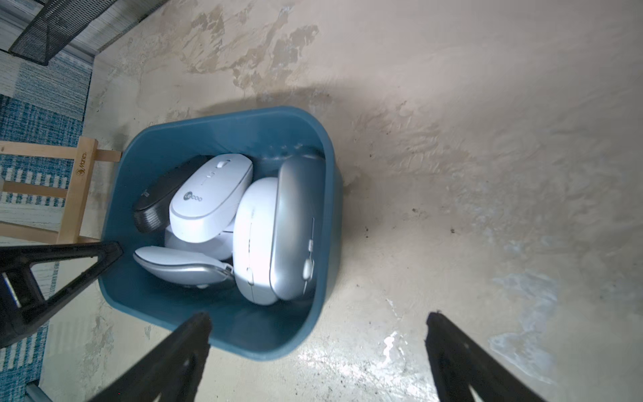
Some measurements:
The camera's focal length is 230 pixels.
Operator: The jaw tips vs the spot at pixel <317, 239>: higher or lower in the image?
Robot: lower
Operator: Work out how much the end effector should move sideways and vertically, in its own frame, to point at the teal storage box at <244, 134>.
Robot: left by 7.0 cm / up by 4.4 cm
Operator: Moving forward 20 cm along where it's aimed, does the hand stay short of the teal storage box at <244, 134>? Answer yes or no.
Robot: no
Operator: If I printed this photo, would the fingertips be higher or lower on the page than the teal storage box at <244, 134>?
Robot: lower
